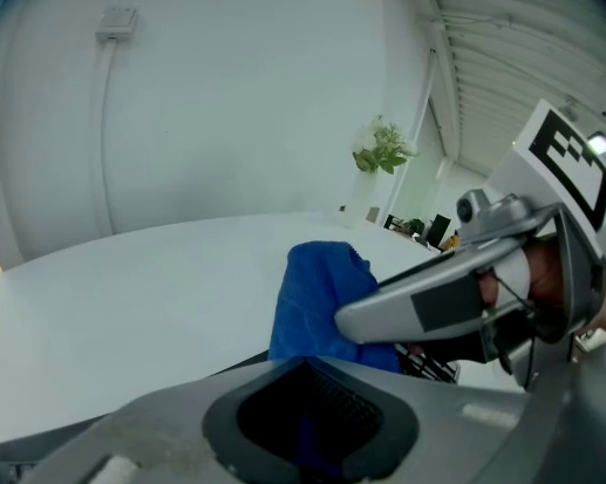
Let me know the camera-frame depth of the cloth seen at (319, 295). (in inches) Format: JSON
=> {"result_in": 3.9}
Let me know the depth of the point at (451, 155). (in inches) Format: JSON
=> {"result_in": 131.0}
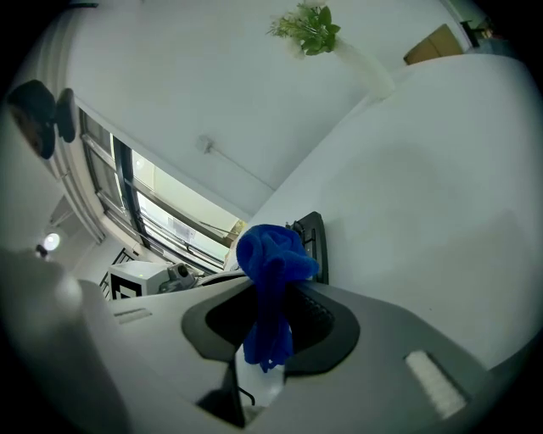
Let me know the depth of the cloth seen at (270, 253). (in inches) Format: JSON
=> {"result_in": 3.8}
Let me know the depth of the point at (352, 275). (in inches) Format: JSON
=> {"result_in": 4.3}
